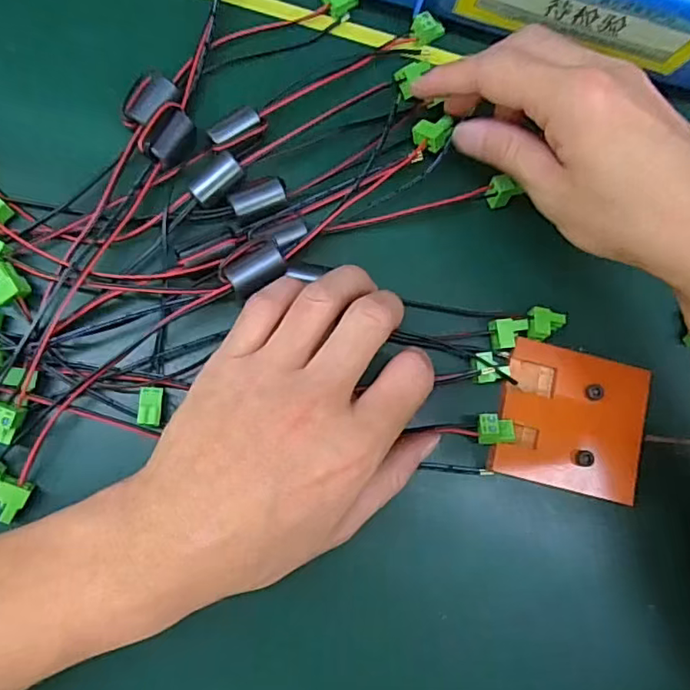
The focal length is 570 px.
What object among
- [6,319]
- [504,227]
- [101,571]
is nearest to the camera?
[101,571]

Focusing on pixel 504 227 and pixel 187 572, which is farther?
pixel 504 227

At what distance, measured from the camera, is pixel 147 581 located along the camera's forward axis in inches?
8.47

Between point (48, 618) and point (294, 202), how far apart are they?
8.60 inches

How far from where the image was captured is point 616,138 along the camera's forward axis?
9.14 inches

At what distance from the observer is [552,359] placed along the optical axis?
30.8cm

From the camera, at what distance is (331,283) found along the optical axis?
25.3 cm

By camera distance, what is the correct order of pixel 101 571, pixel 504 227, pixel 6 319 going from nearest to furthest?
1. pixel 101 571
2. pixel 6 319
3. pixel 504 227

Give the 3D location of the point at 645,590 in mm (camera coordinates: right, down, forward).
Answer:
(152, 125, 301)

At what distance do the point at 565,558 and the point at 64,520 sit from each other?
24.2 cm

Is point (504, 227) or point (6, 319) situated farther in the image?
point (504, 227)

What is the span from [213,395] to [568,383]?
185 mm

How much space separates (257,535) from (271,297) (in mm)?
99

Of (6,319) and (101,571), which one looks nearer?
(101,571)

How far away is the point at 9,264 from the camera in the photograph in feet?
0.881

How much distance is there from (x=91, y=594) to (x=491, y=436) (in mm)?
190

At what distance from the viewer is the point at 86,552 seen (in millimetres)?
218

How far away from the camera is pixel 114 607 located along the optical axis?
0.213 metres

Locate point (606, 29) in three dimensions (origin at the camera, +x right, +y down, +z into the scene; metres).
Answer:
(0.140, -0.169, 0.313)

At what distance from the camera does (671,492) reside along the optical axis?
296 mm

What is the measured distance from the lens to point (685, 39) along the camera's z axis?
1.024 ft

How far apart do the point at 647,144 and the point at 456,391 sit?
0.467 feet

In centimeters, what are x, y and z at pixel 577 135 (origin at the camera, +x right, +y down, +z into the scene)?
(9.4, -8.5, 23.7)
